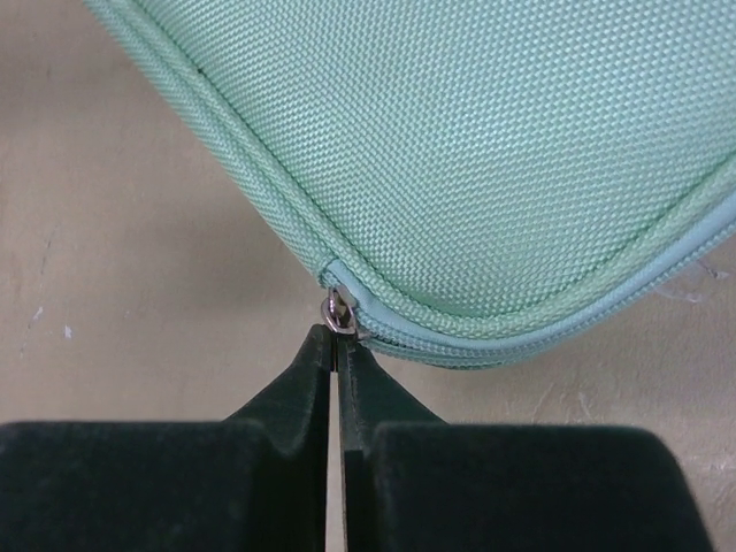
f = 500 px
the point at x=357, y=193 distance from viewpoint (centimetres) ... 11.9
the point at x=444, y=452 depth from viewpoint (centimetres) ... 3.4
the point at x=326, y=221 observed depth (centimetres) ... 12.0
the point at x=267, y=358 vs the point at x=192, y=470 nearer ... point at x=192, y=470
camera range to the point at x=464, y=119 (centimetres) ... 11.3
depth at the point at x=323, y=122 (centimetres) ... 12.1
